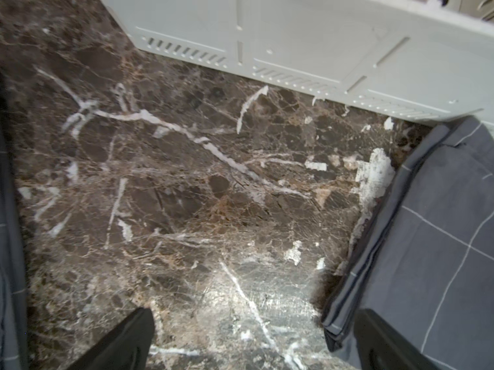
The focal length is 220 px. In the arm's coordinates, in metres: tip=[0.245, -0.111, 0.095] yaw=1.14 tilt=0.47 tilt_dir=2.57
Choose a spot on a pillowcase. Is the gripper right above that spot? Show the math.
Pillowcase: at (477, 244)
Where the gripper would land: (247, 260)
Error right in the picture ≈ 0.199 m
Error up in the picture ≈ 0.009 m
Picture right, in the arm's axes = (cos(yaw), sin(yaw)) = (cos(1.14), sin(1.14)) = (0.418, 0.909)
Picture up, in the arm's axes = (-sin(yaw), cos(yaw)) = (-0.909, 0.418)
Move = error right × picture right + error up × picture up = 0.199 × (0.418, 0.909) + 0.009 × (-0.909, 0.418) = (0.075, 0.185) m
Goal = tip + move = (0.245, -0.111) + (0.075, 0.185) = (0.320, 0.074) m
Length of the move = √(0.075² + 0.185²) = 0.200 m
Lined up (within 0.02 m)? 0.200 ≥ 0.02, so no
